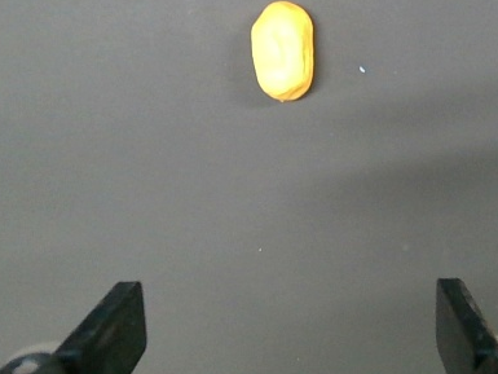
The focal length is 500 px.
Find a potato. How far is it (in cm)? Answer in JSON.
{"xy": [285, 51], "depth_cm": 45.4}
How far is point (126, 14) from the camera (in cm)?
50.0
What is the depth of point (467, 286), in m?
0.563
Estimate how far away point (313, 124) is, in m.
0.525
